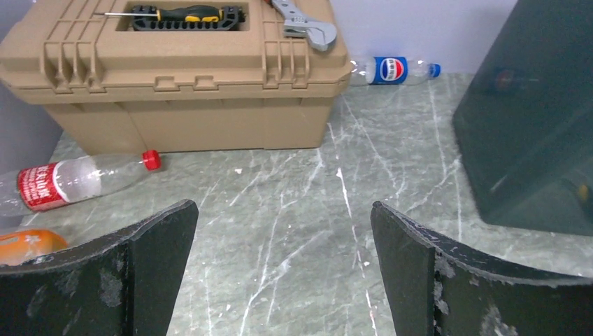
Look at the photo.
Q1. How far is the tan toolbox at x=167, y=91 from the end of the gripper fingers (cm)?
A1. Roughly 31.1cm.

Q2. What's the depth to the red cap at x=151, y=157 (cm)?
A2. I'd say 47.5cm.

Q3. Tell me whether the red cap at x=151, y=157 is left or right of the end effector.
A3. Left!

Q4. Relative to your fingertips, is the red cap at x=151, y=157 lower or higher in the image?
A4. The red cap at x=151, y=157 is higher in the image.

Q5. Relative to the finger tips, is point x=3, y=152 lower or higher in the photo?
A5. In the photo, point x=3, y=152 appears higher than the finger tips.

